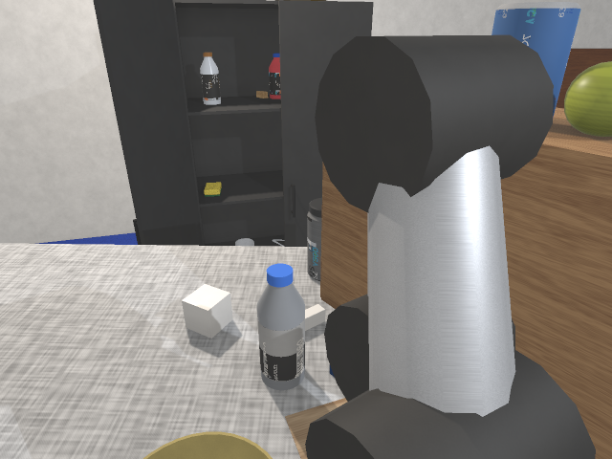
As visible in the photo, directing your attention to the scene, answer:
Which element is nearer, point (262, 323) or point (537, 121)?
point (537, 121)

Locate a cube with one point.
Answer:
(207, 310)

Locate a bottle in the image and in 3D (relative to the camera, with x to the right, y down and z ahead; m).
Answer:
(281, 330), at (-0.028, 0.115, 0.468)

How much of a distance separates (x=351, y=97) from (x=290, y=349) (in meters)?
0.328

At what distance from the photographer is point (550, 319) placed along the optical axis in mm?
386

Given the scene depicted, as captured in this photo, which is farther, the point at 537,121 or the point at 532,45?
the point at 532,45

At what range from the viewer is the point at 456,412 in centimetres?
19.3

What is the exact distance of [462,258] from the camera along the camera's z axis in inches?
8.22

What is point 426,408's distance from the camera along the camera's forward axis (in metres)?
0.195

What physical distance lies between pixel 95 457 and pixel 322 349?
0.957 feet

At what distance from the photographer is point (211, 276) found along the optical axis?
2.436 feet

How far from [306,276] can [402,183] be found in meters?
0.531

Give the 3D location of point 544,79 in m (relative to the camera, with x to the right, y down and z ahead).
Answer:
(0.144, -0.090, 0.249)

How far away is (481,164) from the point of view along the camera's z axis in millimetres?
225

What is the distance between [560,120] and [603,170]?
0.149 metres

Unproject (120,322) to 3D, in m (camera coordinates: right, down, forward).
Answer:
(-0.283, 0.142, 0.626)

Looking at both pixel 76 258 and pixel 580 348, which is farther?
pixel 76 258

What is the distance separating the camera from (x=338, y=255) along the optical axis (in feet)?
2.009

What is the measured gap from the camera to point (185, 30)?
147.3 cm
